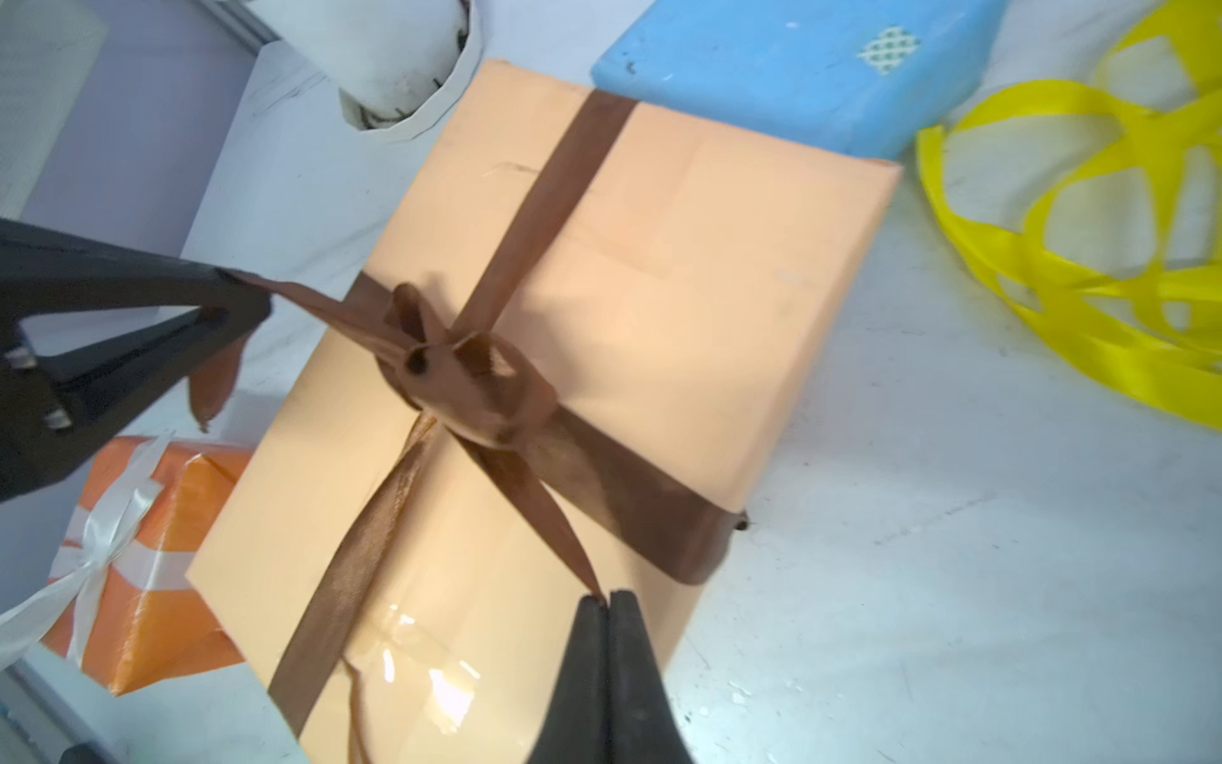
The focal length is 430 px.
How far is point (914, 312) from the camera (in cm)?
22.3
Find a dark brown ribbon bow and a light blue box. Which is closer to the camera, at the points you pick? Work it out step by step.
Dark brown ribbon bow: pixel (498, 423), depth ≈ 11.8 cm
Light blue box: pixel (837, 75), depth ≈ 18.4 cm
Compare the depths: 11.8 < 18.4
Closer: dark brown ribbon bow
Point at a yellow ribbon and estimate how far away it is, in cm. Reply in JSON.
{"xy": [1075, 327], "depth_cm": 18.7}
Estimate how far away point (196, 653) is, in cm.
28.1
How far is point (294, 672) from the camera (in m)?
0.14
